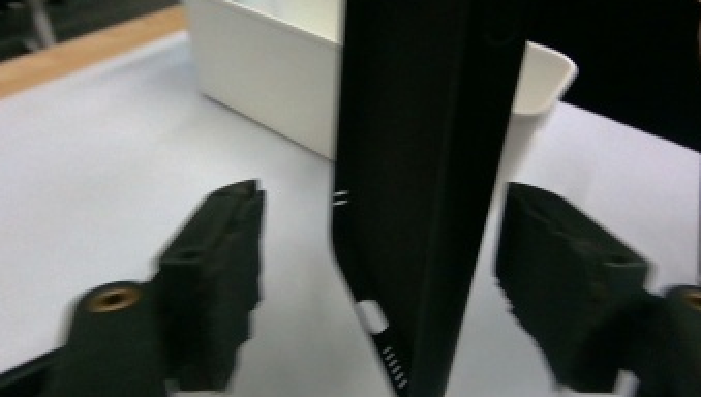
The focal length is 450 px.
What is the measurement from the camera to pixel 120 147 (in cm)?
32.3

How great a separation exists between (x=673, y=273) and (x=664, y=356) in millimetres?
281

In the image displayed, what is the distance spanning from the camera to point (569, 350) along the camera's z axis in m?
0.079

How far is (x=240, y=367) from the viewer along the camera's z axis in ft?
0.699

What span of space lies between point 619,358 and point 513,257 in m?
0.026

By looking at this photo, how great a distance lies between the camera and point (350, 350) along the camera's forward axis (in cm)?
22.7

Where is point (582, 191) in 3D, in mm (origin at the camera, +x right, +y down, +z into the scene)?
(177, -5, 346)

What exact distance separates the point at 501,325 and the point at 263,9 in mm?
322

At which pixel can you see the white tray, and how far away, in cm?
(273, 67), 31.0 cm

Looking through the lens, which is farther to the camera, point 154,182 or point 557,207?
point 154,182

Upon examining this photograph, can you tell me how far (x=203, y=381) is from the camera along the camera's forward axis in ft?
0.240

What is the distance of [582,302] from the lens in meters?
0.075

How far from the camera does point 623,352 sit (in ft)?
0.253

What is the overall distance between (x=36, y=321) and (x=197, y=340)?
0.656 ft

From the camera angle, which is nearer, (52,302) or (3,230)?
(52,302)

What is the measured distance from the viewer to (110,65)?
409 millimetres

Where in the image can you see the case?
[424, 178]

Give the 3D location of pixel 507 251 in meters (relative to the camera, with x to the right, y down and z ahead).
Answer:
(0.034, 0.012, 0.099)
